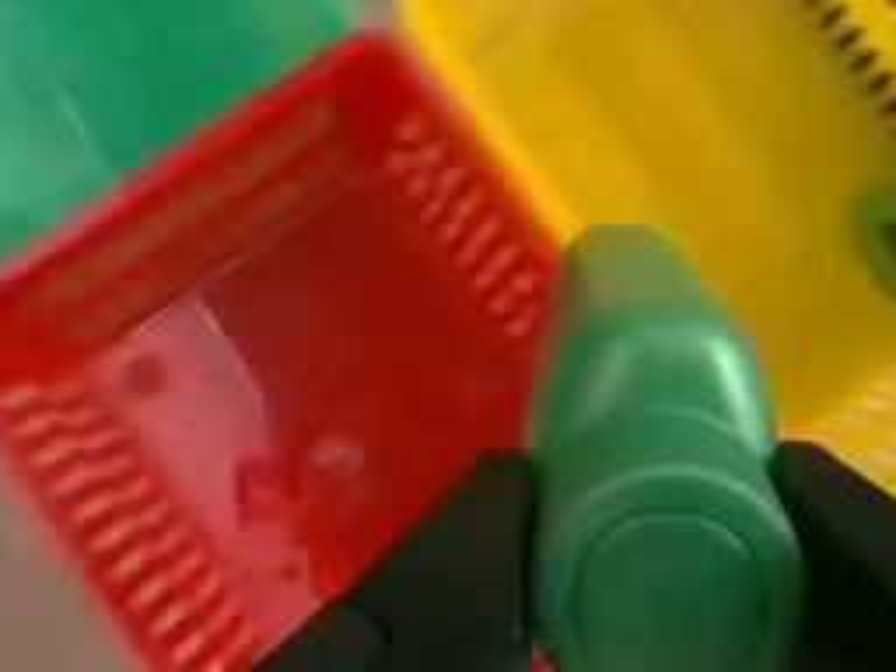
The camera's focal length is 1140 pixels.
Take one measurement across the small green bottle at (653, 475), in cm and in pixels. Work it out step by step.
True size ≈ 1.9 cm
Opposite edges: (538, 480), (769, 470)
Size in the image = √((769 - 538)² + (480 - 470)²) = 231 px
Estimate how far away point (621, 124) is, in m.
0.297
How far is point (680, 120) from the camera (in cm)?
30.0
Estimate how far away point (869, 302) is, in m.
0.302
